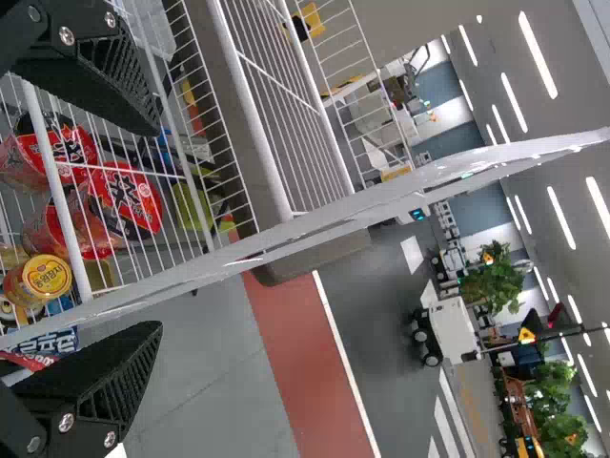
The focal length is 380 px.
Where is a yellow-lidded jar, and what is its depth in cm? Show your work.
Location: (39, 281)
Opposite edges: (28, 262), (47, 301)
Span in pixels = √((47 − 28)² + (301 − 262)²) = 43 px
Actual span ≈ 7.0 cm
Depth = focal length × actual span / span in pixels = 380 × 7.0 / 43 = 61.9 cm
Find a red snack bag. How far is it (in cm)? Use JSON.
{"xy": [22, 166], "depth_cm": 60.4}
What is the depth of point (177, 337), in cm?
141.3
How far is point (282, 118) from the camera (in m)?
0.415
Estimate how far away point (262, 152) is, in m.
0.333
